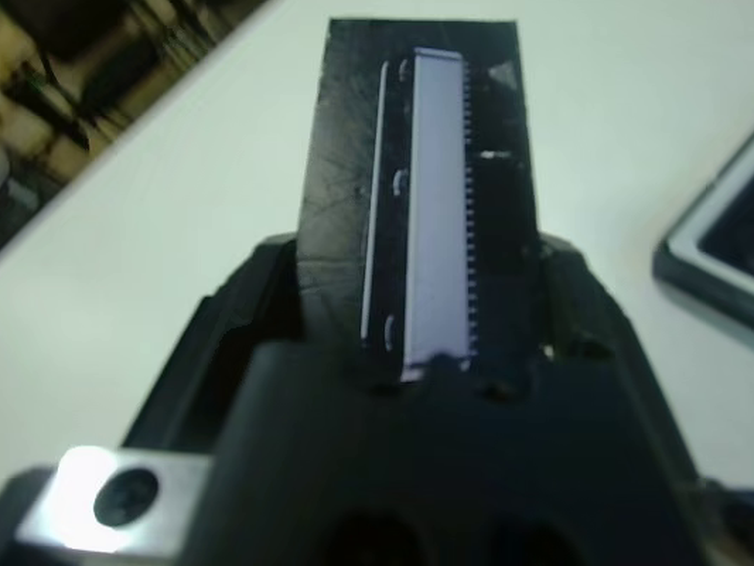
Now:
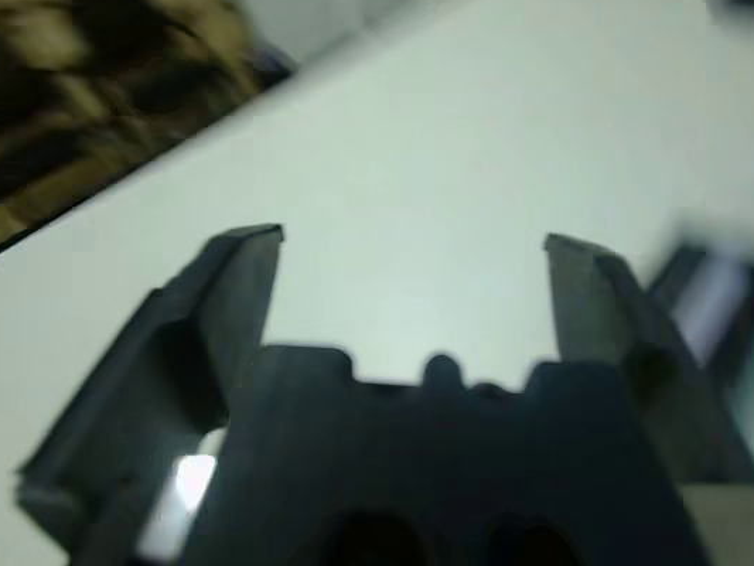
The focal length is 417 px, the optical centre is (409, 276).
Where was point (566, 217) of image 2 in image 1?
[660, 44]
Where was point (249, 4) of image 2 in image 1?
out of view
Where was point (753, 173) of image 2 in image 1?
out of view
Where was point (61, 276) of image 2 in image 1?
[144, 187]
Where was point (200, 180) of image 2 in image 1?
[247, 70]
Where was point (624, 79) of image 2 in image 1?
out of view
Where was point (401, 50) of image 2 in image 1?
out of view
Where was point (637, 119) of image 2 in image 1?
out of view
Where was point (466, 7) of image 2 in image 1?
out of view
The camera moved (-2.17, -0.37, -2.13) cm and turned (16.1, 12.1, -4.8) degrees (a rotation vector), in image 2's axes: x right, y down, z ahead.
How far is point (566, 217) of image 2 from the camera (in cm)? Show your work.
In image 1: (660, 44)
Lens distortion: small
With the camera's turn undone = (660, 44) rotated by (-16.1, -12.1, 4.8) degrees = (546, 207)
Disparity in x = 546 - 566 = -20 px
Pixels from centre = 546 - 409 = 137 px
Depth = (focal length * move right - pixels from centre * move ahead) / disparity = (417 * (-2.17) - 137 * (-2.13)) / (-20) = (-904.89 - (-291.81)) / (-20) = -613.08 / (-20) = 30.7 cm
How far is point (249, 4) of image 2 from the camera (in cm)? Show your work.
In image 1: out of view, so can't triangulate
Depth by eye ≈ 224.7 cm
